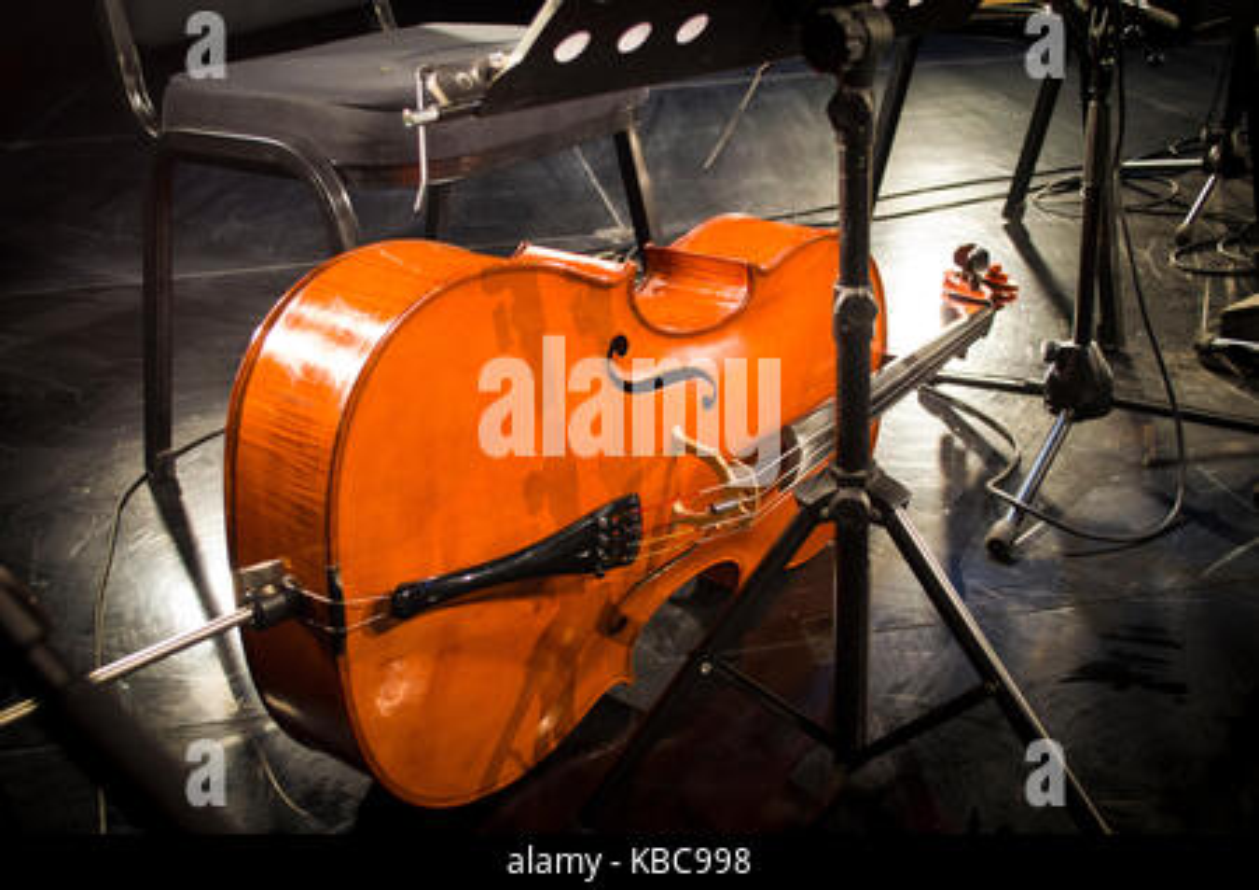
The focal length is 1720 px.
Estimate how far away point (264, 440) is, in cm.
151.6
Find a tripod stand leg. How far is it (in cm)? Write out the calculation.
Pixel: (980, 653)
Edges: (877, 499), (1100, 832)
Size in pixels = √((1100 − 877)² + (832 − 499)²) = 401 px
Real size ≈ 37.2 cm
Distance = focal length × real size / size in pixels = 1720 × 37.2 / 401 = 159.6 cm
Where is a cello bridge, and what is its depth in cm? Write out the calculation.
Pixel: (731, 482)
Edges: (678, 426), (742, 524)
Size in pixels = √((742 − 678)² + (524 − 426)²) = 117 px
Real size ≈ 12.0 cm
Distance = focal length × real size / size in pixels = 1720 × 12.0 / 117 = 176.4 cm
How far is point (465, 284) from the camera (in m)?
1.531
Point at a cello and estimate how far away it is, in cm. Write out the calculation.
Pixel: (516, 479)
Edges: (253, 670), (835, 250)
Size in pixels = √((835 − 253)² + (670 − 250)²) = 718 px
Real size ≈ 66.9 cm
Distance = focal length × real size / size in pixels = 1720 × 66.9 / 718 = 160.3 cm
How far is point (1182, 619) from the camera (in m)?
1.968
